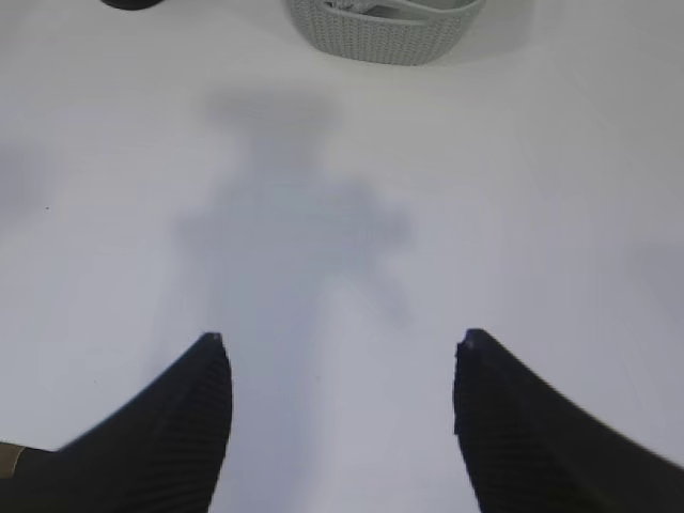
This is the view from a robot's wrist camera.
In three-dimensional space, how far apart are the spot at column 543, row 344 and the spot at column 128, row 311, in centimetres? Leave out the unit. 30.2
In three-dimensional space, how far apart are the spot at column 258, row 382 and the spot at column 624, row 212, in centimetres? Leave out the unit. 30.0
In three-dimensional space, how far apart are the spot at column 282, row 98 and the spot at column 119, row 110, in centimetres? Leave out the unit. 12.9
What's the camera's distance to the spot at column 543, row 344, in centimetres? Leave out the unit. 37.9
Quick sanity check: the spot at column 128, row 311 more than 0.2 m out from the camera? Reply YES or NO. YES
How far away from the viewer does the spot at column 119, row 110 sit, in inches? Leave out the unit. 16.5
